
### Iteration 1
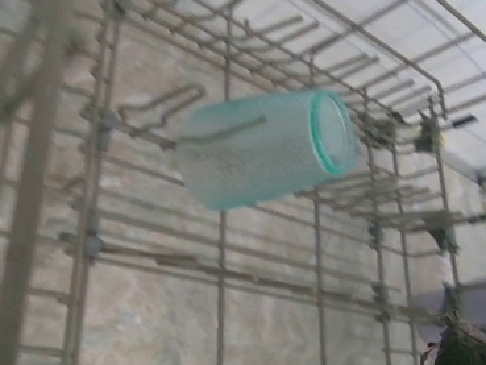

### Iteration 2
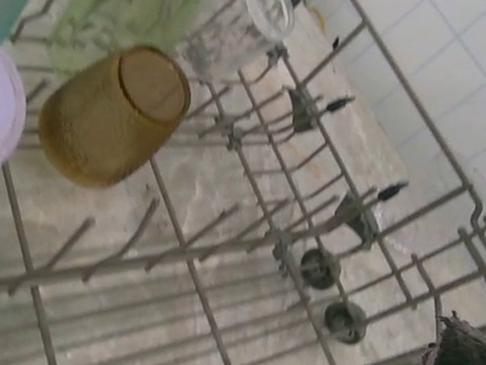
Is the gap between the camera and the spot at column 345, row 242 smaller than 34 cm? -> no
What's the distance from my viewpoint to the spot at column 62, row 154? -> 29.7 cm
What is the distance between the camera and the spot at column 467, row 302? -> 58.3 cm
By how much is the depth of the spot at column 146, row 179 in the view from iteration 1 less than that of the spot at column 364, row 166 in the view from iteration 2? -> 21.4 cm
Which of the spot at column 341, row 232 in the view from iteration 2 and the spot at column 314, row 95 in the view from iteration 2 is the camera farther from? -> the spot at column 314, row 95 in the view from iteration 2
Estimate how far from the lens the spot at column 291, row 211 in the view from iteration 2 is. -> 49.5 cm
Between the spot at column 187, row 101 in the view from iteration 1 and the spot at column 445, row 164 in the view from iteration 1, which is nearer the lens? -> the spot at column 187, row 101 in the view from iteration 1
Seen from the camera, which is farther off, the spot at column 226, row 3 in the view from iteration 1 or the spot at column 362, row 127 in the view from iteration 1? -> the spot at column 362, row 127 in the view from iteration 1
